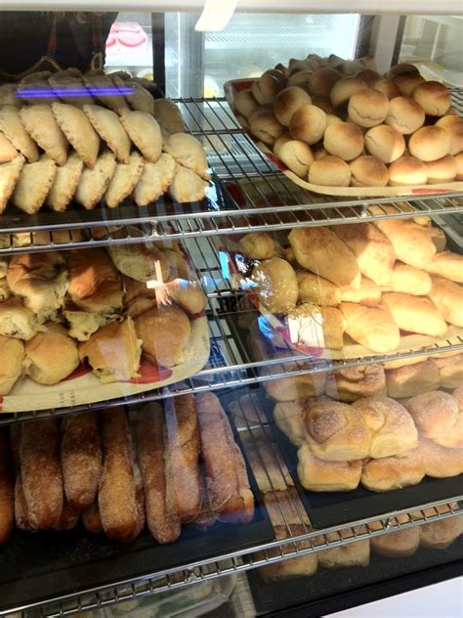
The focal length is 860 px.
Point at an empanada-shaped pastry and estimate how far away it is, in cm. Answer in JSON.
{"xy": [77, 131], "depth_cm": 107.2}
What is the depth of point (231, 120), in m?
1.36
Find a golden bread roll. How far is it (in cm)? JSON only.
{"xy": [324, 255], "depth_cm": 135.0}
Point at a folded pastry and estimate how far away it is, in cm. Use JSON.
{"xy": [113, 352], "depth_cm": 118.6}
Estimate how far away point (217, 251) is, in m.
1.42
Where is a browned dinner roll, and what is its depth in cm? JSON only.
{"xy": [289, 104], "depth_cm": 126.8}
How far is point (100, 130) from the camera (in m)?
1.09
